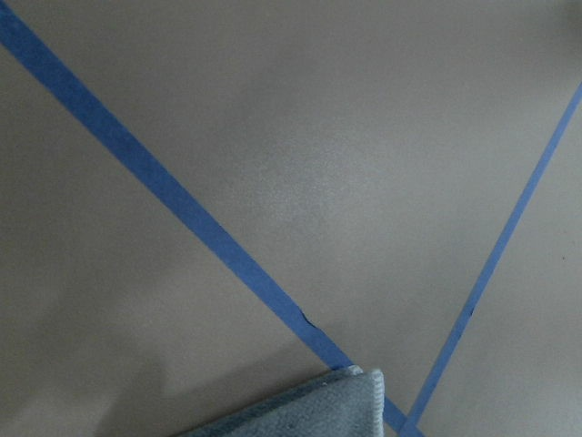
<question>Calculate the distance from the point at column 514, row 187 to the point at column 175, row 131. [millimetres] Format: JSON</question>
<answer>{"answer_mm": 235}</answer>
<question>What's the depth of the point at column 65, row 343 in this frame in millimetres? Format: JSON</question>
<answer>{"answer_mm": 142}</answer>
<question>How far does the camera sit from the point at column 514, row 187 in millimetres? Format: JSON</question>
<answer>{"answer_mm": 289}</answer>
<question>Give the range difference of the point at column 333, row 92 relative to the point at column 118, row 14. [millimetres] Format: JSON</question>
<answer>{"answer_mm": 53}</answer>
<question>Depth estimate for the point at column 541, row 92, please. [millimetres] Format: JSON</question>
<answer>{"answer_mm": 308}</answer>
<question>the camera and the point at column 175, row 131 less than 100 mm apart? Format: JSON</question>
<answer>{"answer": false}</answer>
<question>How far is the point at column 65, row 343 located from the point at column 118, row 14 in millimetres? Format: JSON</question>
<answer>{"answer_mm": 117}</answer>
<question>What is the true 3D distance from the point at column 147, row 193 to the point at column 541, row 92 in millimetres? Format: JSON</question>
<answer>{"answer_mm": 293}</answer>
